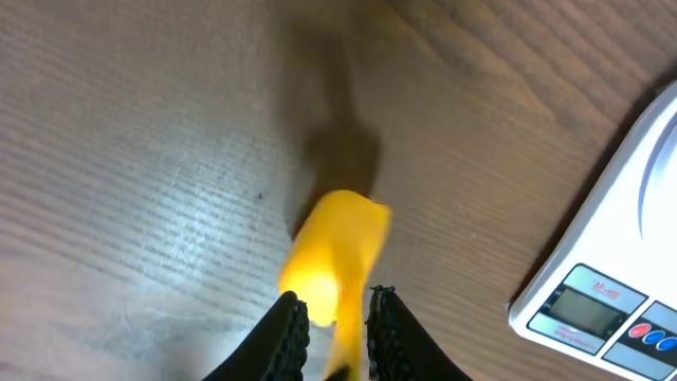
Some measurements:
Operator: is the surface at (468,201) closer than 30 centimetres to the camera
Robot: yep
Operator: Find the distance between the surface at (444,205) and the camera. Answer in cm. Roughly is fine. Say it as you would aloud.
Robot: twenty-one centimetres
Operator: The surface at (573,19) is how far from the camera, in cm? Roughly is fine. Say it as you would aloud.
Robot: nineteen centimetres
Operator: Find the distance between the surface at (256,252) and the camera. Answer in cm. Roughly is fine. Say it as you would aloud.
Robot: nineteen centimetres
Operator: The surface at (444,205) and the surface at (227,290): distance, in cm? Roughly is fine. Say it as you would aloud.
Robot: fourteen centimetres
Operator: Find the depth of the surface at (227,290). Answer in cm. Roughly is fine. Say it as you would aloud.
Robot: twenty centimetres
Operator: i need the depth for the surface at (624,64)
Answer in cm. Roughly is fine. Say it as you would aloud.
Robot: twenty centimetres
